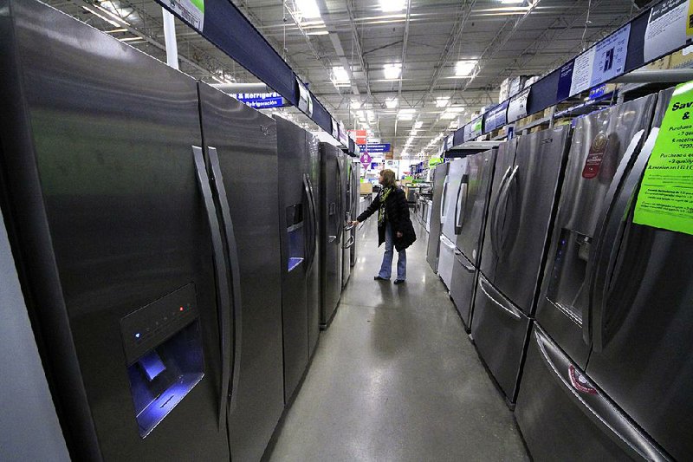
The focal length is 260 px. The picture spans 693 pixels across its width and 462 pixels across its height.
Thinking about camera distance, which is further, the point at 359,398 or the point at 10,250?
the point at 359,398

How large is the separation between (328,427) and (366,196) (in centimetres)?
927

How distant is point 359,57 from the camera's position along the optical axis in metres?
6.55

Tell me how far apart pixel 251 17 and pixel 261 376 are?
20.9 feet

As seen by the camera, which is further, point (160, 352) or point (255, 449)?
point (255, 449)

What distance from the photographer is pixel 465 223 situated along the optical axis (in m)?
2.88

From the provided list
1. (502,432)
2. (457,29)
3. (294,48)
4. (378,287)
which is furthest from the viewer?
(294,48)

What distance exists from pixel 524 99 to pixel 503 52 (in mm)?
5270

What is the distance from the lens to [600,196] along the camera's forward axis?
3.81ft

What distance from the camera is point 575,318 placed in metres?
1.26

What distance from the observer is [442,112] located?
1113cm

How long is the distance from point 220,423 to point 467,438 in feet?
4.88

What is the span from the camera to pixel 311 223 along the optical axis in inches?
74.0

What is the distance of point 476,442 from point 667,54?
2332mm

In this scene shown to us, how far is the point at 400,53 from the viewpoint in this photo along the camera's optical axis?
6781mm

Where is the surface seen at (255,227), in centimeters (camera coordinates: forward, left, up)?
(119, 41, 2)

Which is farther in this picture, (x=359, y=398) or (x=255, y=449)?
(x=359, y=398)

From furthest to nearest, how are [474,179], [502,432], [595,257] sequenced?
[474,179], [502,432], [595,257]

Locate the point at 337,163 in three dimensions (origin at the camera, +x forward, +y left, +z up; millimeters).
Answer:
(2621, 91, 676)

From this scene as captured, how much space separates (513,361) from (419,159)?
85.0 ft

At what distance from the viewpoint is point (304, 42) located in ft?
21.0

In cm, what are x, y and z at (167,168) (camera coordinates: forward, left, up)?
(72, 49, 17)

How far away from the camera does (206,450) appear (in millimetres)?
934
